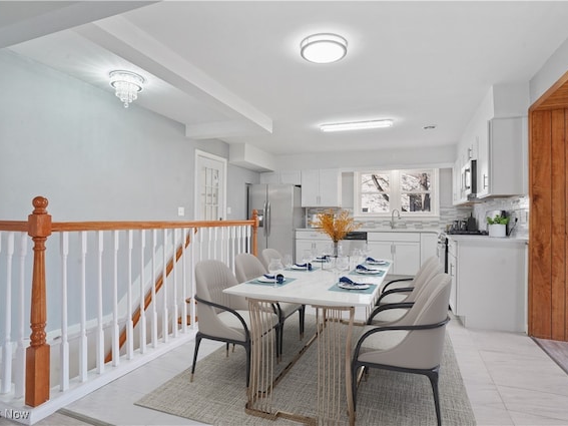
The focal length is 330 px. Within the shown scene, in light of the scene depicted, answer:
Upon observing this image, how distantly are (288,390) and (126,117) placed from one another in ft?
11.7

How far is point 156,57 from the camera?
2.66m

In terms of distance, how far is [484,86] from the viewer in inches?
133

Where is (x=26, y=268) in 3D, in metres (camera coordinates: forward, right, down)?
(3.06, -2.33, 0.50)

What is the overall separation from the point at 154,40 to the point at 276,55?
976mm

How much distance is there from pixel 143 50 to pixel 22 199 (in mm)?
1773

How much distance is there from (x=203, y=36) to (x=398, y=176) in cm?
511

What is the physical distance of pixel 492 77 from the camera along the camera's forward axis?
315cm

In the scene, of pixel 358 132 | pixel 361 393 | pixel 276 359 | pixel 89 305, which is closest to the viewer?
pixel 361 393

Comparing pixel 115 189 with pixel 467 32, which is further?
pixel 115 189

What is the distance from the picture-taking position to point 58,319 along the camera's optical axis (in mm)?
3285

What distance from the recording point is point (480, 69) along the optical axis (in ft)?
9.83

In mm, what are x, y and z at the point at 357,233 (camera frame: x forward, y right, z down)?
(6385, 1435, 392)

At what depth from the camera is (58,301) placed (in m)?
3.31

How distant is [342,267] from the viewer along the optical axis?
8.50ft

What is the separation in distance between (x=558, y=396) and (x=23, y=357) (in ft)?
11.1

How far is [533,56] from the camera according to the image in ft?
9.03

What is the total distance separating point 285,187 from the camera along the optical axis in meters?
6.74

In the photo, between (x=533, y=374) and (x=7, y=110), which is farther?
(x=7, y=110)

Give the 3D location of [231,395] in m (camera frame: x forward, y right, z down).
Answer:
(2.17, -0.34, 1.20)

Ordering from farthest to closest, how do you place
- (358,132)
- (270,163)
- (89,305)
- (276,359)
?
(270,163), (358,132), (89,305), (276,359)

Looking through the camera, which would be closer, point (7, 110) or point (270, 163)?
point (7, 110)

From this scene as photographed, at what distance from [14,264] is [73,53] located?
1914mm
